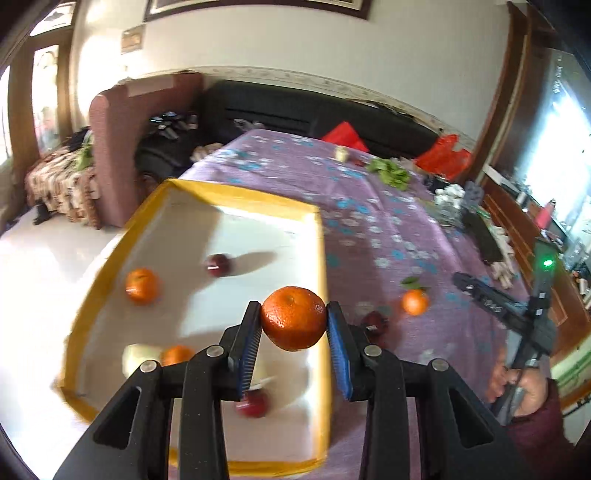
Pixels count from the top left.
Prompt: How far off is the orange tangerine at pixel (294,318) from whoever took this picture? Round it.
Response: 11 centimetres

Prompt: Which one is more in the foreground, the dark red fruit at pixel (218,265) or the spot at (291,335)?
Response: the spot at (291,335)

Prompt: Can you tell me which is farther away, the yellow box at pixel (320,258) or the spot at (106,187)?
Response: the spot at (106,187)

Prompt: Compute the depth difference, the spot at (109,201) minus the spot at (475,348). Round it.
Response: 80 centimetres

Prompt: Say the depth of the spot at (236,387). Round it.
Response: 6 centimetres

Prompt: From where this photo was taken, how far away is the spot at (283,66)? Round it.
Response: 127 centimetres

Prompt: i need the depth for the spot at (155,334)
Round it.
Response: 18 centimetres

